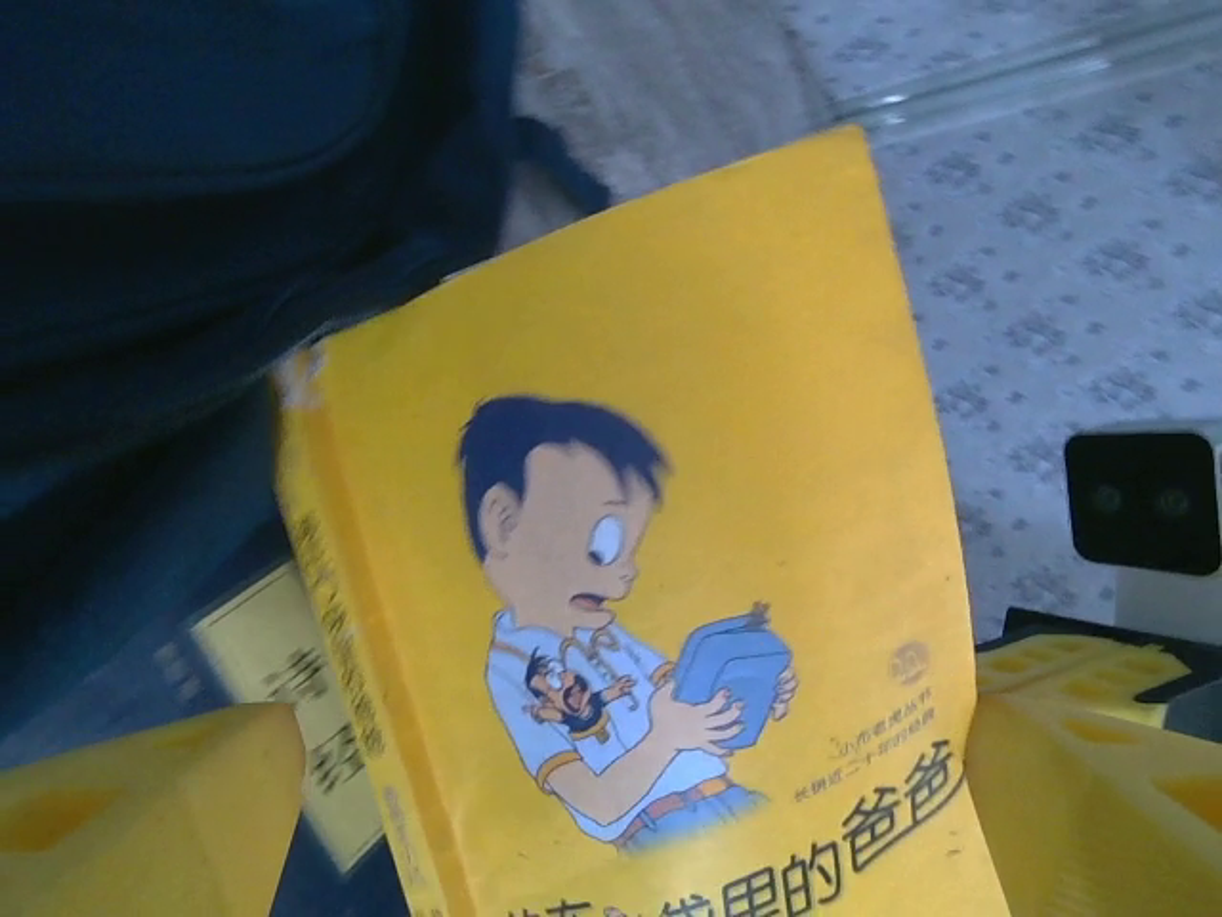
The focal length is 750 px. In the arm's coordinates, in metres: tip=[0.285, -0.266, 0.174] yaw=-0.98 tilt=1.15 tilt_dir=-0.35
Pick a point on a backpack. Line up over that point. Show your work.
Backpack: at (350, 170)
Spot straight below the gripper: (41, 649)
Error right in the picture ≈ 0.030 m
Error up in the picture ≈ 0.110 m
Picture right, in the arm's axes = (cos(yaw), sin(yaw)) = (cos(-0.98), sin(-0.98)) = (0.557, -0.830)
Picture up, in the arm's axes = (-sin(yaw), cos(yaw)) = (0.830, 0.557)
Move = error right × picture right + error up × picture up = 0.030 × (0.557, -0.830) + 0.110 × (0.830, 0.557) = (0.108, 0.036) m
Goal = tip + move = (0.285, -0.266) + (0.108, 0.036) = (0.393, -0.230) m
Length of the move = √(0.108² + 0.036²) = 0.114 m
Lined up already (within 0.02 m)? 0.114 ≥ 0.02, so no
